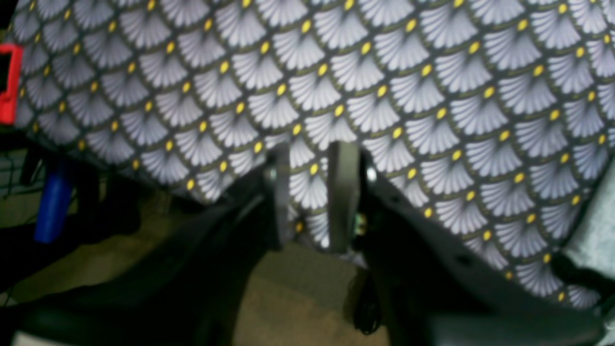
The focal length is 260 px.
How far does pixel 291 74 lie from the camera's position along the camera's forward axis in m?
0.162

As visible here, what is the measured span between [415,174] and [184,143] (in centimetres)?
15.1

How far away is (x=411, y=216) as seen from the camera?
0.075m

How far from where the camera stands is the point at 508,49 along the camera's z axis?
150 mm

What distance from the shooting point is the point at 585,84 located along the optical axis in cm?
14.8

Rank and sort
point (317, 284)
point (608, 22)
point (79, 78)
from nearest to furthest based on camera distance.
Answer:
1. point (608, 22)
2. point (79, 78)
3. point (317, 284)

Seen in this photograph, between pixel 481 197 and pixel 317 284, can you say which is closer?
pixel 481 197

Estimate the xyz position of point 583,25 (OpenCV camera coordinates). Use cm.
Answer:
(15.4, -8.5, 14.5)

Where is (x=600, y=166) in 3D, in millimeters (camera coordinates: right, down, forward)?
(173, -6, 154)

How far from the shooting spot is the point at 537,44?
148mm

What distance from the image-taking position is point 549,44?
14.7cm

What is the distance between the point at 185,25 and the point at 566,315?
0.207m

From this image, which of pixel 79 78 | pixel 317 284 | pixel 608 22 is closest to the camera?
pixel 608 22

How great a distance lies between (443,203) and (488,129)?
5.2 centimetres

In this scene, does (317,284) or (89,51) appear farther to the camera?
(317,284)

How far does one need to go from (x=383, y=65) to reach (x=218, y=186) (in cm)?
12.9

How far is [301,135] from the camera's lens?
16.5 centimetres

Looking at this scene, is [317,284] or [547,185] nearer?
[547,185]

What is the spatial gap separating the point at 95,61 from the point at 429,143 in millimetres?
221

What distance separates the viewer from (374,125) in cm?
16.2

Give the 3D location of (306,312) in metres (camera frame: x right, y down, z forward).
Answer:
(-0.025, 0.527, 1.000)

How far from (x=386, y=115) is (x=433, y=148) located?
1.40 inches

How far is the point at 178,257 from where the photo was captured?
0.060m
